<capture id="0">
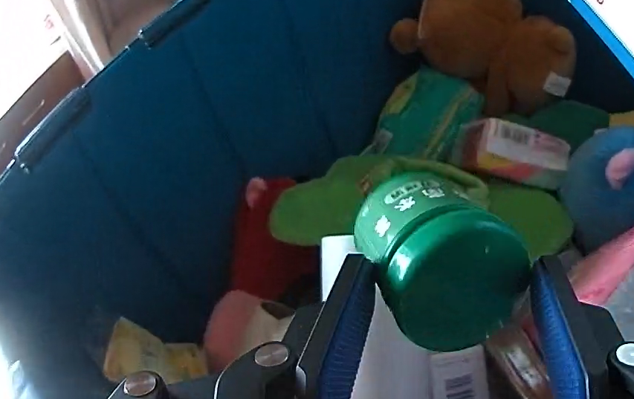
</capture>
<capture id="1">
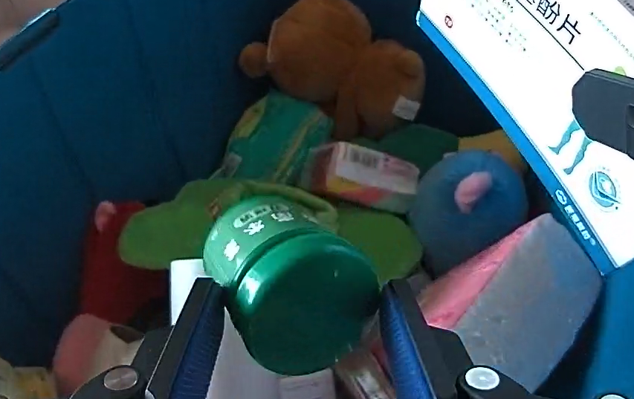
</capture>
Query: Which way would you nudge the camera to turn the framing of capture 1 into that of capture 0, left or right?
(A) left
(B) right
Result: A
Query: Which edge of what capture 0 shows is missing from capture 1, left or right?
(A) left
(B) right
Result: A
